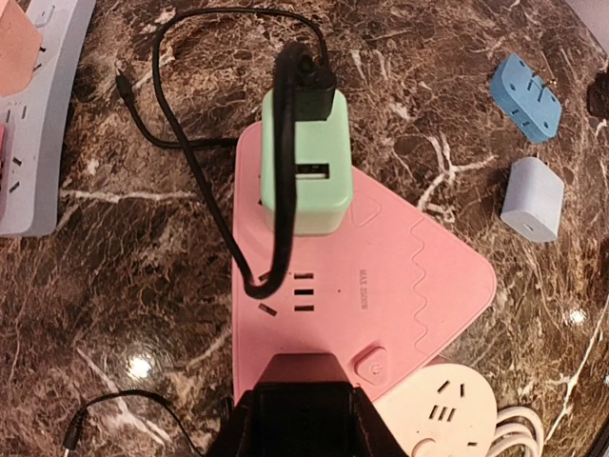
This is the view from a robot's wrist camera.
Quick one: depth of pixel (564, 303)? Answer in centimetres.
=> about 19.2 centimetres
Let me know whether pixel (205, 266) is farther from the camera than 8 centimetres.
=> yep
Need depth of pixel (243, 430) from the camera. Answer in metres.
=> about 0.068 metres
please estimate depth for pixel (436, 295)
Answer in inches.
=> about 5.0 inches
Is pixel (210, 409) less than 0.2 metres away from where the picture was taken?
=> yep
